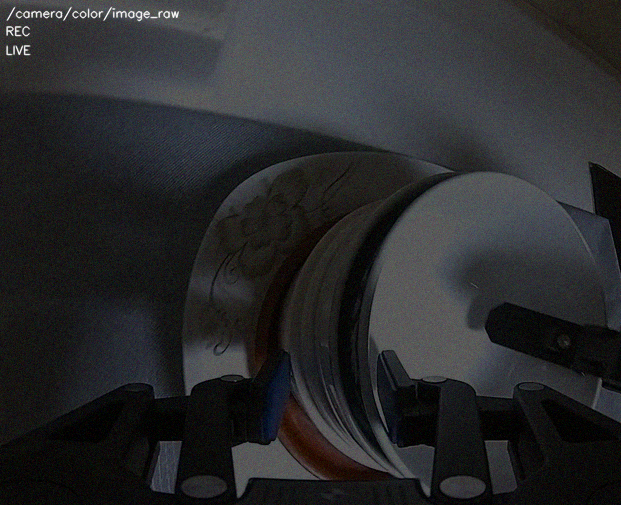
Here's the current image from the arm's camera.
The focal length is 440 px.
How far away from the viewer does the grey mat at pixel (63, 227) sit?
7.7 inches.

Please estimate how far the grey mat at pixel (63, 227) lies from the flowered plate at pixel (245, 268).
3.8 inches.

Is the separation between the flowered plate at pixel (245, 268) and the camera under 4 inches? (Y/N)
N.

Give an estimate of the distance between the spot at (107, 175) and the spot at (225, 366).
4.4 inches.

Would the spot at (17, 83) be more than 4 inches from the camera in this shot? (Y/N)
Y.

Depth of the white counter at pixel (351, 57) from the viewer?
11.2 inches.

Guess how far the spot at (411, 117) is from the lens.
11.5 inches.

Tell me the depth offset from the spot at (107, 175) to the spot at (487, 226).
-1.8 inches.

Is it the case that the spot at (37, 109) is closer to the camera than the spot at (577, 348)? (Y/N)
N.

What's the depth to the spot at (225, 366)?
7.5 inches.

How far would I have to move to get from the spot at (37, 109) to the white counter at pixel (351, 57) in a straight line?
8.1 inches.

